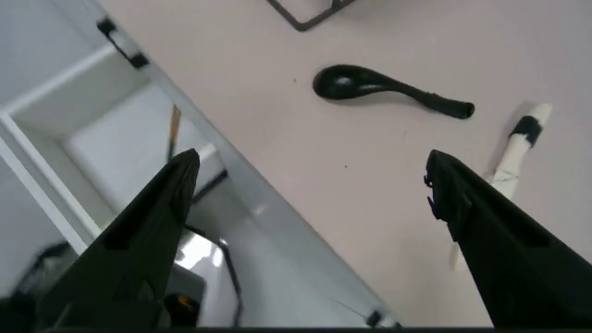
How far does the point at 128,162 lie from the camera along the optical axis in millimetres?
685

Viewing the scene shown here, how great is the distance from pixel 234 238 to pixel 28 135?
57.4 centimetres

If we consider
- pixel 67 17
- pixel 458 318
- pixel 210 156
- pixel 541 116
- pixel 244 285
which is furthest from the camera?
pixel 67 17

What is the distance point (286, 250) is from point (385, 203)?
0.71m

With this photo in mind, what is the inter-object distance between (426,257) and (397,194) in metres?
0.06

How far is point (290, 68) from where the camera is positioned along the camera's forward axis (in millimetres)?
311

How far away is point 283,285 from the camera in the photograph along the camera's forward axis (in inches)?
35.97

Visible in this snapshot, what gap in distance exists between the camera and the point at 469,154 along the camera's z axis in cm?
30.2

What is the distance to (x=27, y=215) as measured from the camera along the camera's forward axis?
38.42 inches

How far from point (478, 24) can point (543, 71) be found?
3.66 inches

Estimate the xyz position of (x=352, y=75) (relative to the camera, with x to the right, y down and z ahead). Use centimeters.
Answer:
(5.9, -9.1, 29.0)

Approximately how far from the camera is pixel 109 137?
69.6cm

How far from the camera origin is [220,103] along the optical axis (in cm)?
29.3

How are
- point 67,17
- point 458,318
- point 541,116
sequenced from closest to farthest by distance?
point 458,318 < point 541,116 < point 67,17

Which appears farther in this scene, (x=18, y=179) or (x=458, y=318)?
(x=18, y=179)

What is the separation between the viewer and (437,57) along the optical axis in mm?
333

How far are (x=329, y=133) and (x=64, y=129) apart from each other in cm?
66.3

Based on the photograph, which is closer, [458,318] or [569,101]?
[458,318]

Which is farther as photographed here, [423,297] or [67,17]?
[67,17]

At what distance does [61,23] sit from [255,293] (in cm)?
122.0

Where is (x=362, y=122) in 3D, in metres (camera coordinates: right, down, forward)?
(0.070, -0.046, 0.300)

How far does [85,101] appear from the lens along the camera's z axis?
2.138 ft

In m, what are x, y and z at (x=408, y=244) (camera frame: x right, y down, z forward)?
(0.105, 0.069, 0.271)
